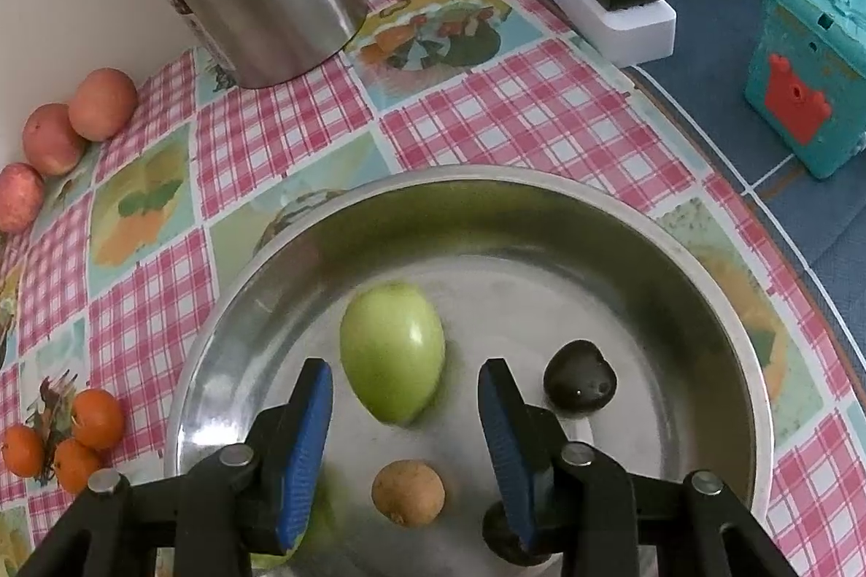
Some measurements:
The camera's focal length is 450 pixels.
1. How wide is the green fruit at (392, 332), so I know how far to open the claw? A rough figure will do.
roughly 4 cm
2. Now find how far the round steel tray at (526, 263) is from the green fruit at (392, 332). A rough figure will do.
roughly 7 cm
3. I'd like the distance from the camera to the green fruit at (392, 332). A rough figure will do.
roughly 16 cm
4. camera to the round steel tray distance pls
A rough figure will do.
roughly 18 cm
